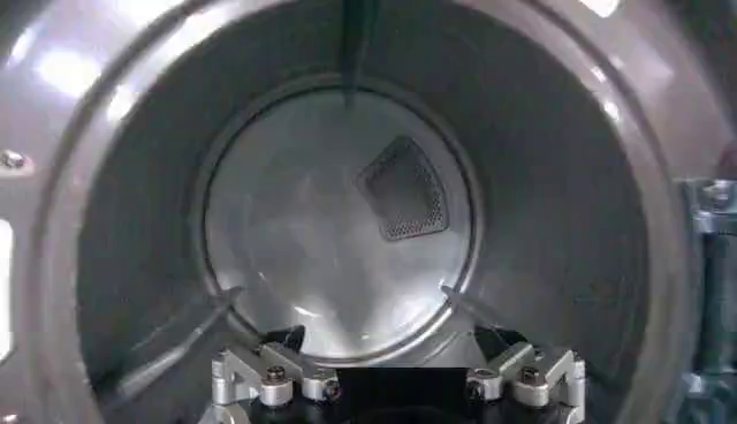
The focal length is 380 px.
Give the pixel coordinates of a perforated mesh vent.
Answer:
(403, 190)

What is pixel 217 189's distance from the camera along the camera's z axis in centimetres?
76.9
